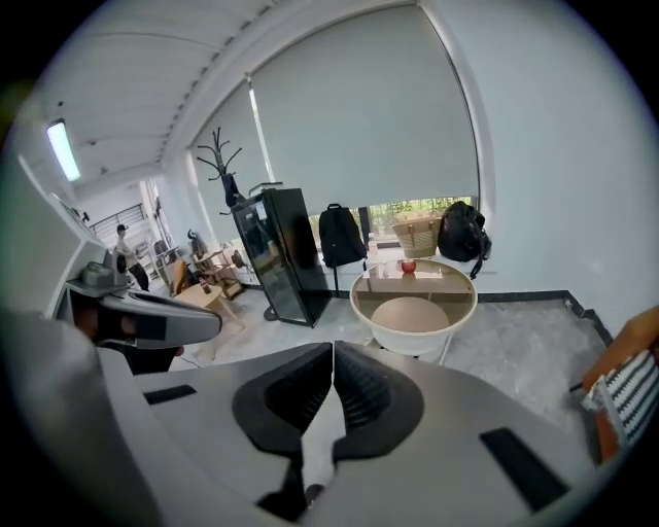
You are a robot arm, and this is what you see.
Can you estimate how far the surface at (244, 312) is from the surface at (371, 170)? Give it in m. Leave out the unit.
2.001

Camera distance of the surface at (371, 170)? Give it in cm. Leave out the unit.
109.5

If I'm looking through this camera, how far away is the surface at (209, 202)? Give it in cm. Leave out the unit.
202.5

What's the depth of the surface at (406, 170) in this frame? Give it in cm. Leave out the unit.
99.5

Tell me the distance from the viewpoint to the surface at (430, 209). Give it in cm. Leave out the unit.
111.2

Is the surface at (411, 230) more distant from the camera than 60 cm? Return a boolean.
True

